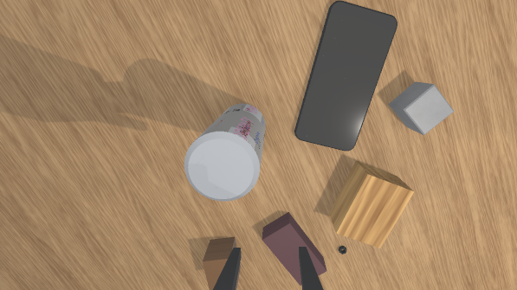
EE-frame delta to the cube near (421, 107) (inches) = right 6.0, up 2.8, forward 4.9
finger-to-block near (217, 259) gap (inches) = 7.1
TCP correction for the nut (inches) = right 3.8, down 5.4
